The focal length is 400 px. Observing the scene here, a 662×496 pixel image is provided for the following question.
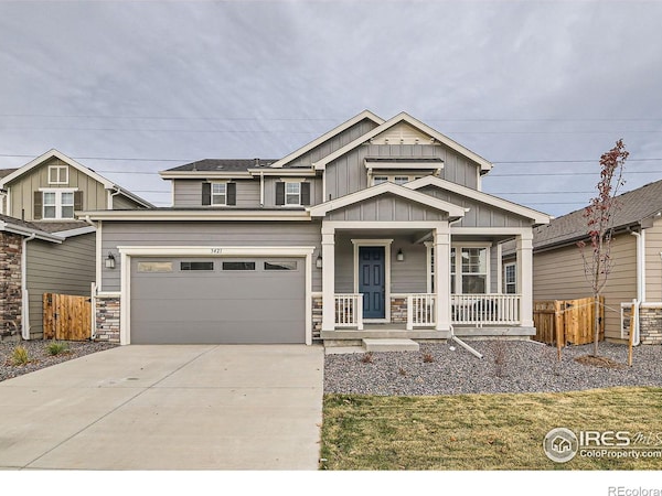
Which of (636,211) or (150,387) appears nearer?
(150,387)

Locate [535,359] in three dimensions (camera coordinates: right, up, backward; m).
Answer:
(3.96, -2.17, -7.76)

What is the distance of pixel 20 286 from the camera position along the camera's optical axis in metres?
10.5

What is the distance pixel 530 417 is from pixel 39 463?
500cm

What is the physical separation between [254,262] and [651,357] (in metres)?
8.91

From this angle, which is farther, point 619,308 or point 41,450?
point 619,308

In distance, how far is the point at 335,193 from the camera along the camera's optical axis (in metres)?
13.2

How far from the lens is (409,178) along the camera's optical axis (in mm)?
12802

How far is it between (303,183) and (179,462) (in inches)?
450

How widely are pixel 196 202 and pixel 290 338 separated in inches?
303

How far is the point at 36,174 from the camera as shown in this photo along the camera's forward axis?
1528cm

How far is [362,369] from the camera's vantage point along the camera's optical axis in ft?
22.7

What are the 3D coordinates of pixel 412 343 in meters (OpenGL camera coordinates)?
(1.76, -2.08, -8.70)

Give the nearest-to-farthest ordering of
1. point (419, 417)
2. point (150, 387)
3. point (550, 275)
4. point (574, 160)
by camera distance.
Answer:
point (419, 417)
point (150, 387)
point (550, 275)
point (574, 160)

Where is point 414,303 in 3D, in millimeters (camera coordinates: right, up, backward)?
(2251, -1506, -10807)

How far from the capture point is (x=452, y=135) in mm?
25392

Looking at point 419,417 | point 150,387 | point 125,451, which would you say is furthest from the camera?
point 150,387

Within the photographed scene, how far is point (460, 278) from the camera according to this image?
471 inches

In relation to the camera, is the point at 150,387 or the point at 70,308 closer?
the point at 150,387

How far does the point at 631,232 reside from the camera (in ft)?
33.3

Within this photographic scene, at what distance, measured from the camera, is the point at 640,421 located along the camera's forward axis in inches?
177

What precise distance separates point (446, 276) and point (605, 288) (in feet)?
16.9

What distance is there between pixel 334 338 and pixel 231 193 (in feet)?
26.3
